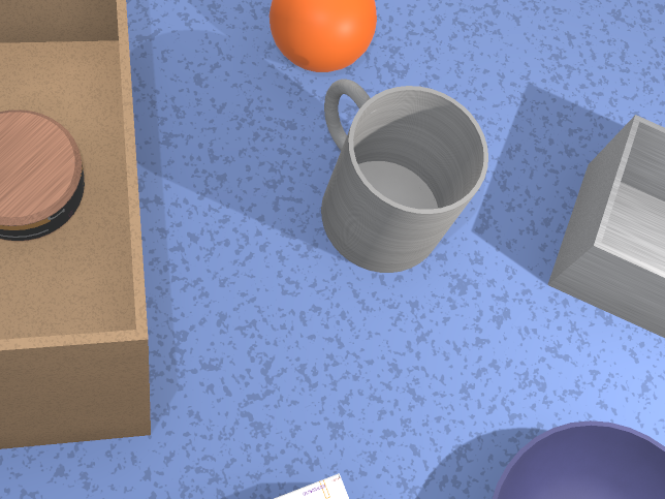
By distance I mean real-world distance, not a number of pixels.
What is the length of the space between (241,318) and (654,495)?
296 millimetres

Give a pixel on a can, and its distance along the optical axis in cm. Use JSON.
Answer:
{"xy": [17, 175], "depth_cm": 60.1}

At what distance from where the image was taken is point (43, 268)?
2.025 feet

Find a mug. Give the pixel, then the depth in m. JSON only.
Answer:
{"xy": [404, 165], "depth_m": 0.691}

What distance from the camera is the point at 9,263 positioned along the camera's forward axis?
2.015 feet

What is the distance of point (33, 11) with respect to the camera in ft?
2.12

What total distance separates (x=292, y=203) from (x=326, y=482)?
8.14 inches

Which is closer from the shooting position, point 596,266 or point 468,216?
point 596,266

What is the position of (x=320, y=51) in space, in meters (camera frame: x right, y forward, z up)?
(-0.009, 0.664, 0.141)

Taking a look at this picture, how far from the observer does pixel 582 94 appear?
750 mm

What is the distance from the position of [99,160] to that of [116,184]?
22mm

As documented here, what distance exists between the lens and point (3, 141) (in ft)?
2.00

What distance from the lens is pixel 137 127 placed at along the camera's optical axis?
0.67 meters

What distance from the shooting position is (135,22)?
27.69 inches

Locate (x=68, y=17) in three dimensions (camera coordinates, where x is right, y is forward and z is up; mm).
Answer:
(-187, 657, 165)

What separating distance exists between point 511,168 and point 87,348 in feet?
1.36

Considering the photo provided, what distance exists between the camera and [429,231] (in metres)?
0.60
